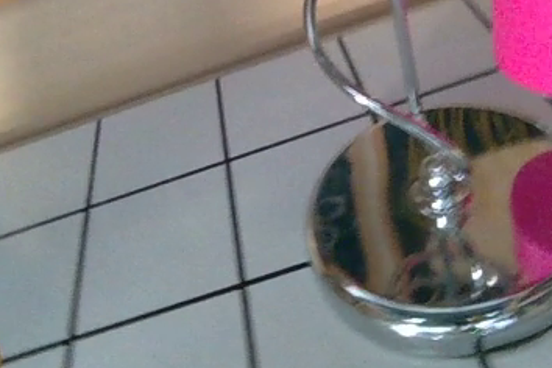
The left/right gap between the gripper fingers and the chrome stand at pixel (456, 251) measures 8 centimeters right.
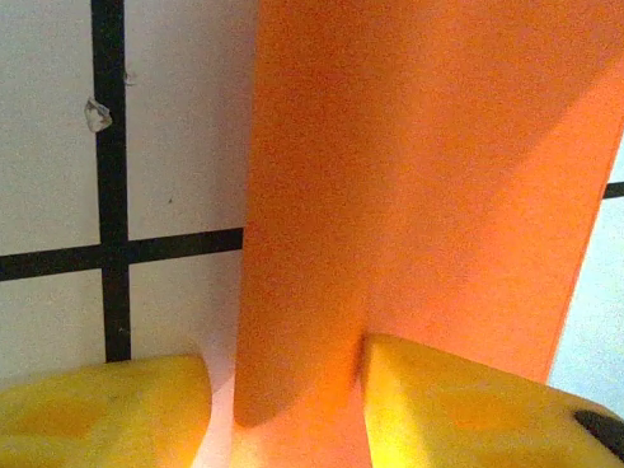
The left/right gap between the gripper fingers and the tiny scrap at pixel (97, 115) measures 2 centimeters left.
